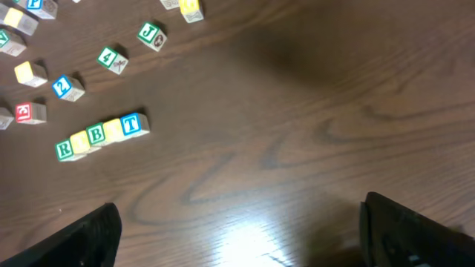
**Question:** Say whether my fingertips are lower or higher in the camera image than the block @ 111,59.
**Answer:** lower

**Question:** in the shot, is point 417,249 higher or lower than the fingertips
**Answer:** lower

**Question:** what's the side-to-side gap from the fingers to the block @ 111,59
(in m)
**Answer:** 0.202 m to the left

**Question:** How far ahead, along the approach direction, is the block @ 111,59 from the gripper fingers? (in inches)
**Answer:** approximately 12.9 in

